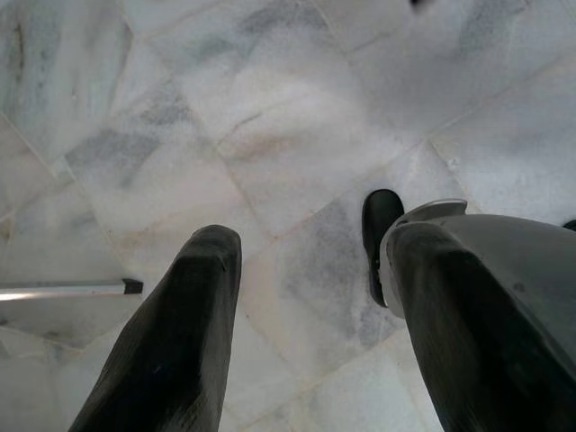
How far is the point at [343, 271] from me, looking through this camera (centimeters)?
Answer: About 62.3 cm.
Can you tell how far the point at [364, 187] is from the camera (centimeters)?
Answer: 61.5 cm or so.
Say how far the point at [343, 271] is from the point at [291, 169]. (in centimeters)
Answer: That's roughly 19.6 cm.
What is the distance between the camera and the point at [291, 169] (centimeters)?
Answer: Around 63.1 cm.
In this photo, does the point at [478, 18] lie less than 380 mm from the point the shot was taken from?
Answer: no
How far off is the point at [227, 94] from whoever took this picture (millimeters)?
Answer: Around 642 mm.
